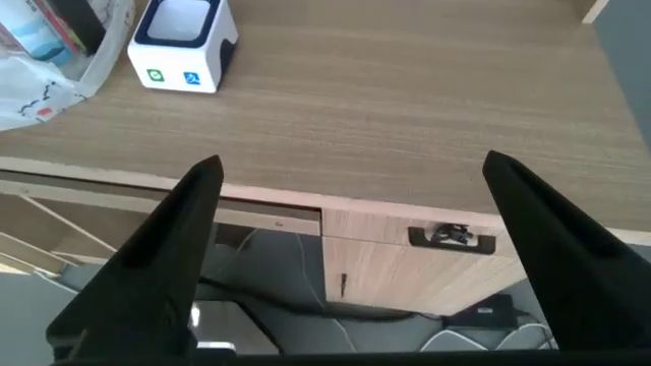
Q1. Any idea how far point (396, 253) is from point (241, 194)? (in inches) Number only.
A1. 10.1

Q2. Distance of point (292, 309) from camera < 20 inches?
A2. No

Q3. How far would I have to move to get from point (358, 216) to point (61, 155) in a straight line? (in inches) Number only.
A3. 13.7

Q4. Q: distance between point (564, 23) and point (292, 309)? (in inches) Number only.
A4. 37.1

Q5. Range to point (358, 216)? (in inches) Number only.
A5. 16.0

